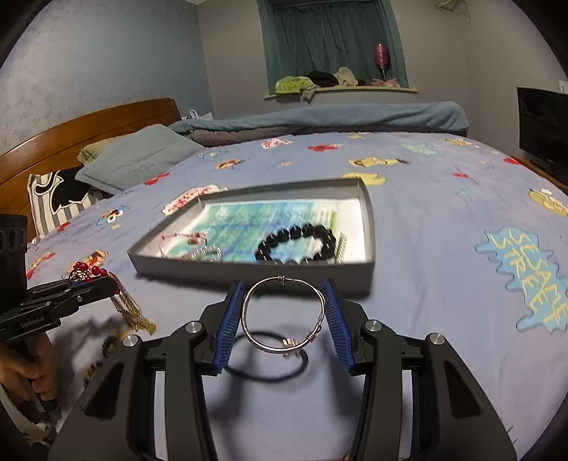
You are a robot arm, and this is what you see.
* **further back: the point at 272,149 or the tray seen at 248,270:** point at 272,149
* **viewer distance to the point at 187,283 (centimeters):** 21.7
* **sensor-to-point at 254,104 distance (centimeters):** 212.2
